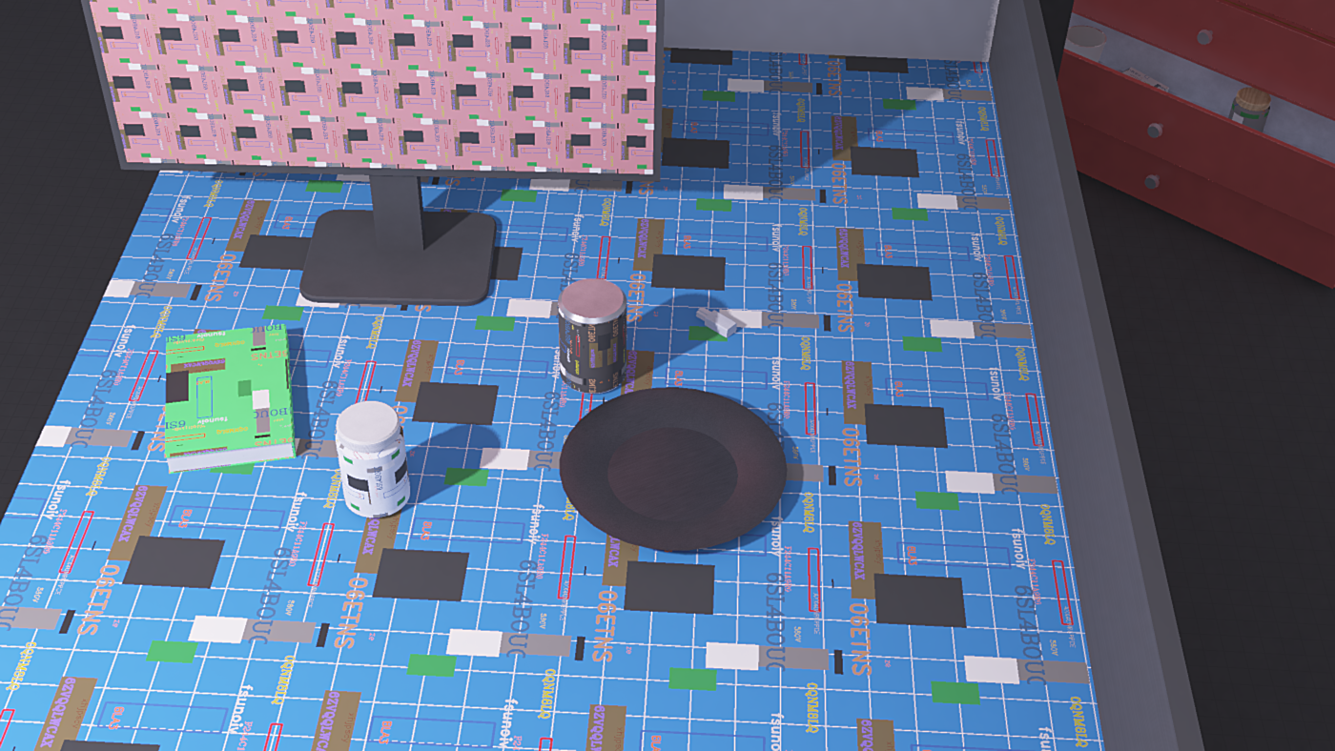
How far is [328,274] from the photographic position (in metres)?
1.994

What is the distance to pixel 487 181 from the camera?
84.70 inches

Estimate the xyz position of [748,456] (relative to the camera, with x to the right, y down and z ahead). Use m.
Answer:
(0.085, 0.086, 1.791)

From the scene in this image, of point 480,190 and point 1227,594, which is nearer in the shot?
point 480,190

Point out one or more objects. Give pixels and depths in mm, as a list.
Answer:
- book (228, 398): 1815 mm
- plate (672, 468): 1782 mm

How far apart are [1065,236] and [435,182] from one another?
0.797 meters

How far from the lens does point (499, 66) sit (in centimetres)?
184.3

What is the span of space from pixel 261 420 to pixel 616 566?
0.416 m

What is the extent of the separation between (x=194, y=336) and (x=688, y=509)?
594mm

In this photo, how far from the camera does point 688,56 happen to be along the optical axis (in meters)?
2.377

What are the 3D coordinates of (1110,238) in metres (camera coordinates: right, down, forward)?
(0.864, -0.267, 3.318)

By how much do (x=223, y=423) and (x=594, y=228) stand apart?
0.534m

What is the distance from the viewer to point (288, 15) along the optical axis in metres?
1.802

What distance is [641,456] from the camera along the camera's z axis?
1795 millimetres

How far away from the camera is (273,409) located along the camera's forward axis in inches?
71.04

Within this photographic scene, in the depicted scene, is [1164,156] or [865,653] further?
[1164,156]

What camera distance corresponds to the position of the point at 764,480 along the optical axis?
5.777 ft

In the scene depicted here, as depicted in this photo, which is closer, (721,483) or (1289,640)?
(721,483)
